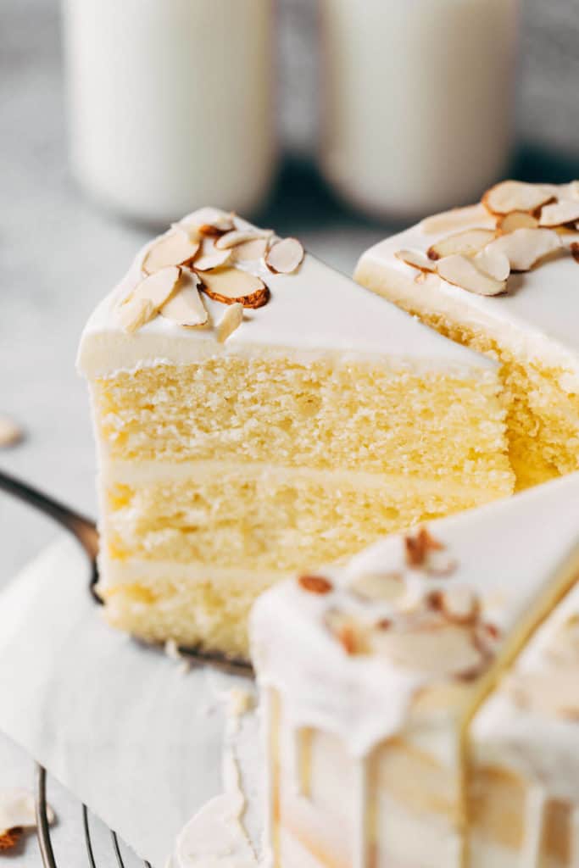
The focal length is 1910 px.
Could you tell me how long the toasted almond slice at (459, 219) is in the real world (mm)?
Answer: 18mm.
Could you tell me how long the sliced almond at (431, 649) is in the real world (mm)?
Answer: 21mm.
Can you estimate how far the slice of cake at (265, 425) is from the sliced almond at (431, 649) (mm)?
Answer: 109mm.
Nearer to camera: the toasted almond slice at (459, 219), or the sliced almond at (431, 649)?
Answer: The sliced almond.
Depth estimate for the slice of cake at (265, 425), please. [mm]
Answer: 455mm.
